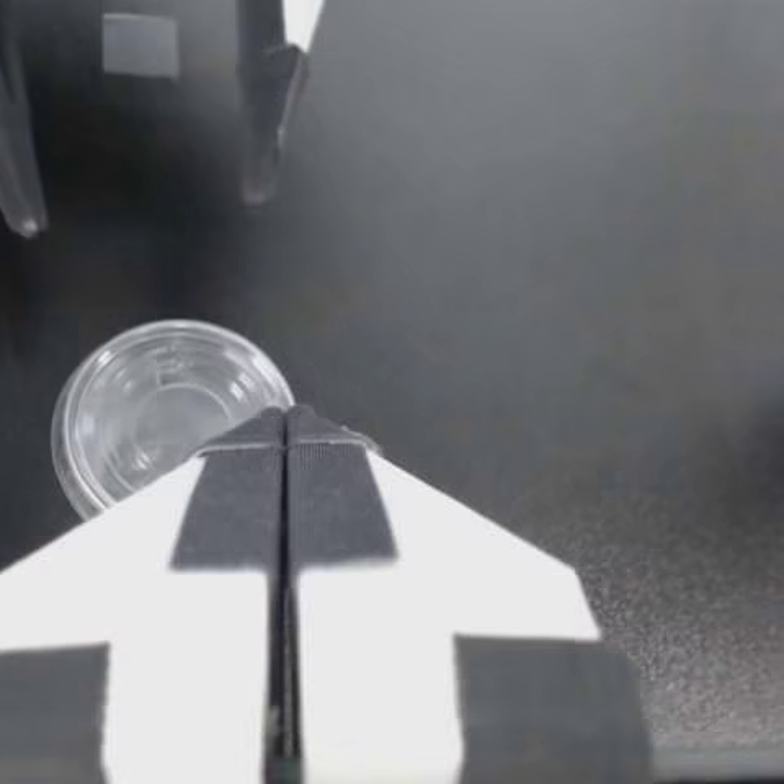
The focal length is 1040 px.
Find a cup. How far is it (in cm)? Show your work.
Pixel: (169, 414)
Edges: (52, 455), (252, 343)
Size in pixels = sqrt((252 - 52)^2 + (455 - 343)^2) = 229 px
Real size ≈ 4.7 cm
Depth = focal length * real size / size in pixels = 1040 * 4.7 / 229 = 21.3 cm
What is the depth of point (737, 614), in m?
0.226
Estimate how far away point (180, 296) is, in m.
0.226
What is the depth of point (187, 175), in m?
0.238
